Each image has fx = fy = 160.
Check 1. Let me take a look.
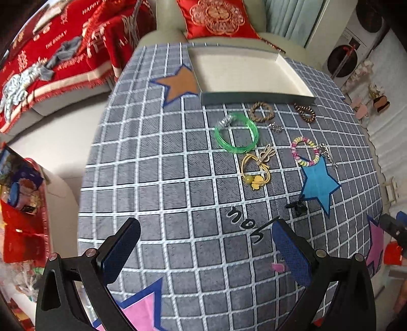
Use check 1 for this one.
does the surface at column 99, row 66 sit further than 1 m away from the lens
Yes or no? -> No
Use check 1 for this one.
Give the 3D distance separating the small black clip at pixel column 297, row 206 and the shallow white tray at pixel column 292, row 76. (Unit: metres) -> 0.364 m
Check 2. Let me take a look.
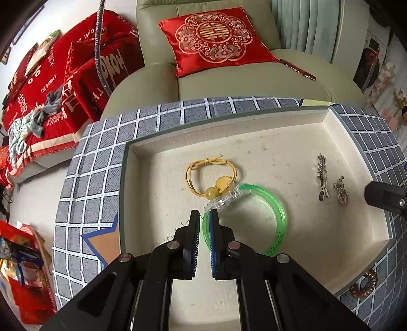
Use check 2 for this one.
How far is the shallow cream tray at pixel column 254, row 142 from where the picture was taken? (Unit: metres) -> 0.182 m
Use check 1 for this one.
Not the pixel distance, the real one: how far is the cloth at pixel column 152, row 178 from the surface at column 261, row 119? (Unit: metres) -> 0.218 m
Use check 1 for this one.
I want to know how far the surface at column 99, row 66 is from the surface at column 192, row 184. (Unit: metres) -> 0.872 m
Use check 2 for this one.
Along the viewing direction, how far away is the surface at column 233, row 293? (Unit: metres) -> 0.111 m
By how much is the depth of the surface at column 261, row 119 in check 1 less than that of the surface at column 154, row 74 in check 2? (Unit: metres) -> 0.190 m
